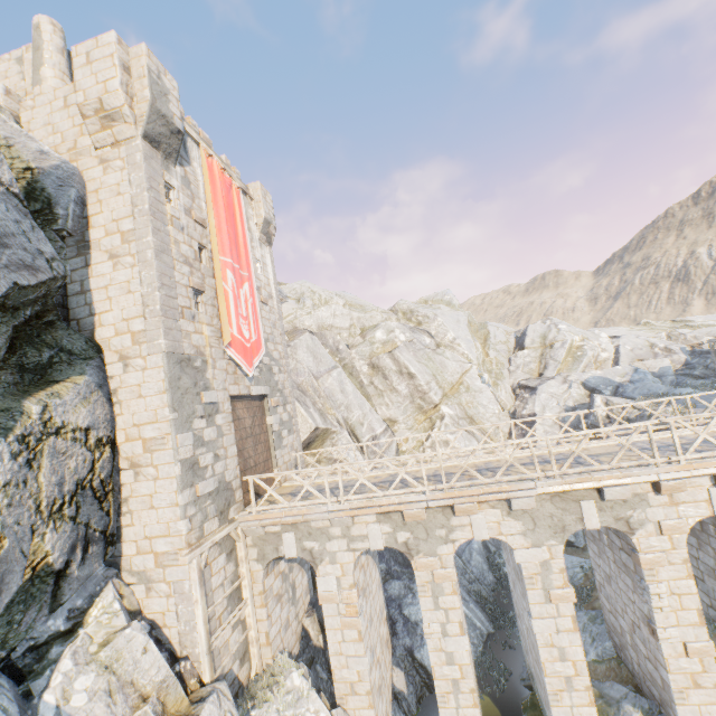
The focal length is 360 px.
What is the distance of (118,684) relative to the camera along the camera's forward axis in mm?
7516

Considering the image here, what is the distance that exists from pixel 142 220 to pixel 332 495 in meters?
10.4

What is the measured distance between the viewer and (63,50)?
14.3 metres

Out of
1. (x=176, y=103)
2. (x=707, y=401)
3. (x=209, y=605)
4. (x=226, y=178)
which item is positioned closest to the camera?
(x=209, y=605)

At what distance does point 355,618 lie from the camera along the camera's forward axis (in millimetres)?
10750

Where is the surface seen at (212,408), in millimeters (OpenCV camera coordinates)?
(-4693, 1636, 11508)

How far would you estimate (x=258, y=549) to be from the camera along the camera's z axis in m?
11.5

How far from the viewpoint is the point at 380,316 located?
3228cm

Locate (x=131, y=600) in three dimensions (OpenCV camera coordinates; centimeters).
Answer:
(-588, 629, 930)

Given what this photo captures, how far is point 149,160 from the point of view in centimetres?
1073

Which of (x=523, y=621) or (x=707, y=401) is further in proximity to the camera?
(x=707, y=401)

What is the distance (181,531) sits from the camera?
9.38 metres

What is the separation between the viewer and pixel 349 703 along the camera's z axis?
35.0ft

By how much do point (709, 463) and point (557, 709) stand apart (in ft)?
25.2

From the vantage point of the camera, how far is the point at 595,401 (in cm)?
2188

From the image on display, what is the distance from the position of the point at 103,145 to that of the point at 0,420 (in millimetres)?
8650

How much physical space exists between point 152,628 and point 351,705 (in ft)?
20.6

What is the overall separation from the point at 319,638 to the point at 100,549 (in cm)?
890

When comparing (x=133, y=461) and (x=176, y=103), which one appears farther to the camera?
(x=176, y=103)

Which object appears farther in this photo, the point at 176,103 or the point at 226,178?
the point at 226,178

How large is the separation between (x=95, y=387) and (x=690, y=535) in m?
19.0

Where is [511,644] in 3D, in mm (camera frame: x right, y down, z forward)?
(6385, 11911, 14859)

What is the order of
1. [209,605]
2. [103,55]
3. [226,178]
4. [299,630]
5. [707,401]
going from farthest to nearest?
[707,401], [226,178], [299,630], [103,55], [209,605]
